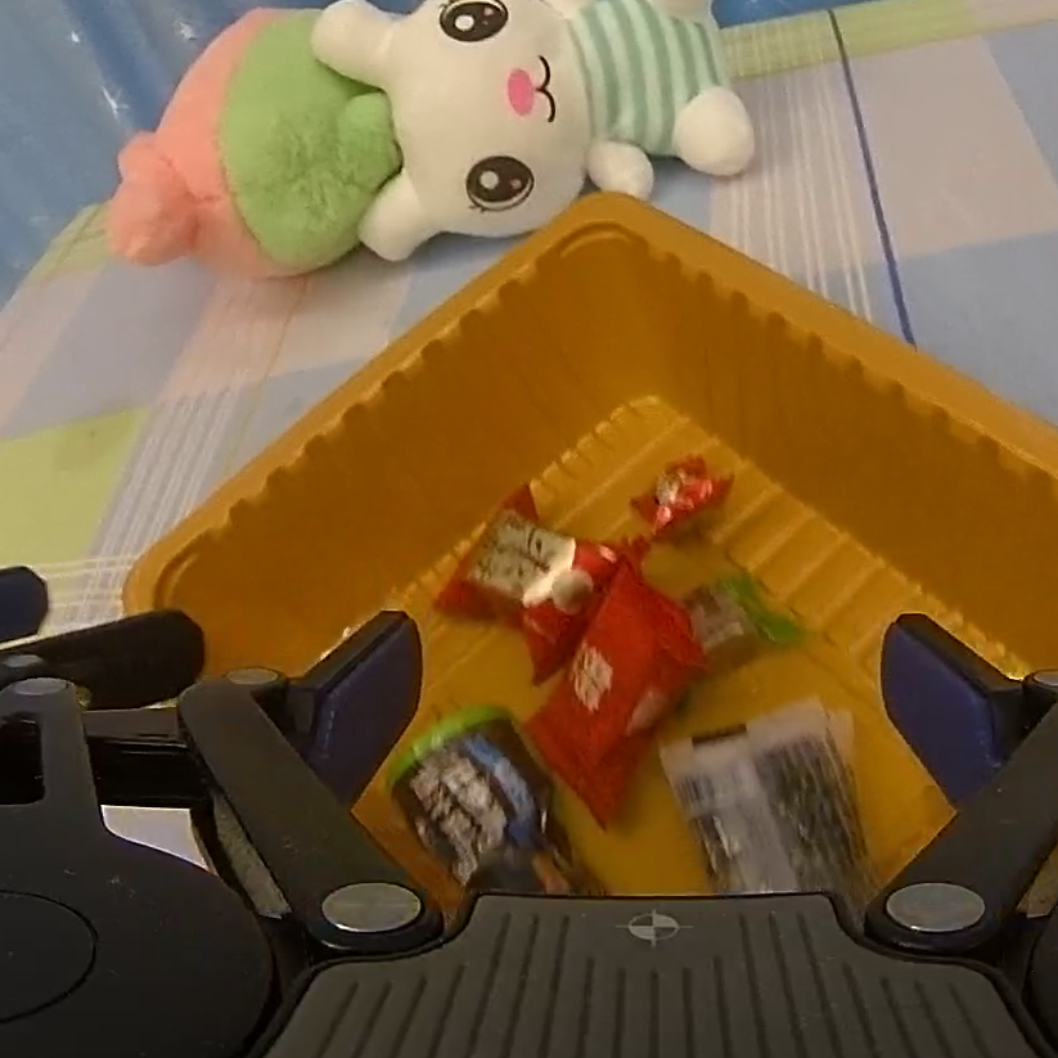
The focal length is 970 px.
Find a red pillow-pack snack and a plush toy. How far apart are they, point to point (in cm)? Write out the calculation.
Red pillow-pack snack: pixel (536, 575), depth ≈ 27.0 cm
Plush toy: pixel (522, 93), depth ≈ 39.5 cm
Difference in the image plane ≈ 18.2 cm
Depth difference = 39.5 - 27.0 = 12.5 cm
Distance = √(difference in the image plane² + depth difference²) = √(18.2² + 12.5²) = 22.1 cm
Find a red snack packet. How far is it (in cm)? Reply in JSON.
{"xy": [687, 487], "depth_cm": 28.8}
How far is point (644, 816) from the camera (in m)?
0.243
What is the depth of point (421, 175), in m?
0.417
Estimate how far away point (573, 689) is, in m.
0.249
